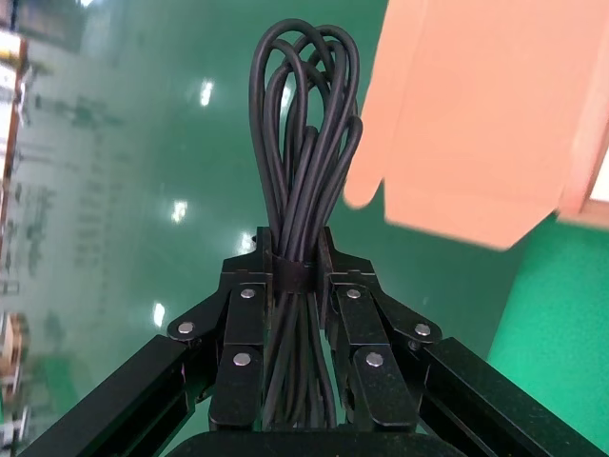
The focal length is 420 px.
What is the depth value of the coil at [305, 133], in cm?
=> 15.3
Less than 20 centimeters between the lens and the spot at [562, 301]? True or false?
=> false
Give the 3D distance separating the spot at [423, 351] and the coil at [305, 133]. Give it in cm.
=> 8.7
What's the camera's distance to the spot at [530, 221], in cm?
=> 36.5
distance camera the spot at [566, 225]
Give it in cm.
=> 35.3
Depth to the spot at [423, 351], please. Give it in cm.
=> 10.5
